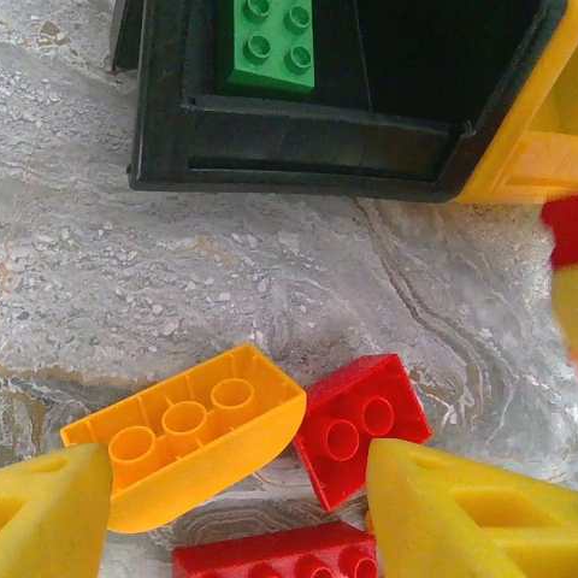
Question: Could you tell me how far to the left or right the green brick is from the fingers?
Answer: right: 0.4 in

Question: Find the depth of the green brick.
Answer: 6.5 in

